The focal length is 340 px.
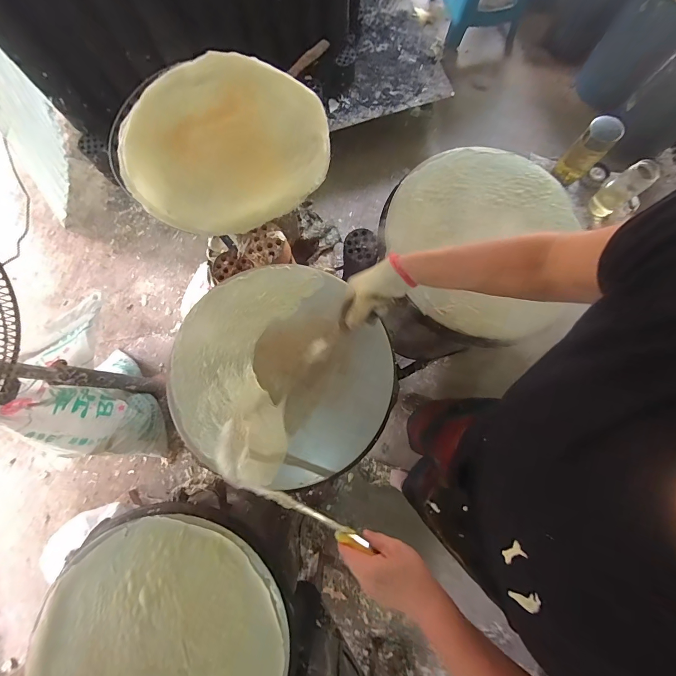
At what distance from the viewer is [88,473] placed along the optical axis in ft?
4.36

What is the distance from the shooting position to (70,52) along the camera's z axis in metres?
1.04

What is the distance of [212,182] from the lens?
0.62 meters

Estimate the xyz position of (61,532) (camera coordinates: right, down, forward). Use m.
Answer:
(-0.967, 0.679, 1.190)

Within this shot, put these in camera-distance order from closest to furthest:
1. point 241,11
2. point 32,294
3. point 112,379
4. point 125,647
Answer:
point 125,647
point 112,379
point 241,11
point 32,294

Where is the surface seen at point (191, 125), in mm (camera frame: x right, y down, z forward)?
(-277, -403, 645)

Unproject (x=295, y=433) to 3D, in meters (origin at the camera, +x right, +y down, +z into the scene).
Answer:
(-0.070, 0.159, 0.566)

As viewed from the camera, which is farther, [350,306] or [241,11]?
[241,11]

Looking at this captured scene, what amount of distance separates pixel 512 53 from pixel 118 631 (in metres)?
2.52

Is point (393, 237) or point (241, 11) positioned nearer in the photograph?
point (393, 237)

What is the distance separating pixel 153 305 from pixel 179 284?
0.444ft

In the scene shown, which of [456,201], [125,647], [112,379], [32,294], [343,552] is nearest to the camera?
[343,552]

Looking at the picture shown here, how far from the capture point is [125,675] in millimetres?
492

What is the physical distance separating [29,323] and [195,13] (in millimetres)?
1239

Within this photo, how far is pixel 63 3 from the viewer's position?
965 mm

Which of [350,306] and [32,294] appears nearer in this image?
[350,306]

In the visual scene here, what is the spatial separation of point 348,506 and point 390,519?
16.7 cm

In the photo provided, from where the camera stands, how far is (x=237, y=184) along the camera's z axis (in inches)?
24.63

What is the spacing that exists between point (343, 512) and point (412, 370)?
0.64 m

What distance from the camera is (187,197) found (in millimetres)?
614

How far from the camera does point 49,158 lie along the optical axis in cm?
144.6

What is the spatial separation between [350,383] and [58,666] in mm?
594

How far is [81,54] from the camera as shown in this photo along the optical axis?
106.4cm
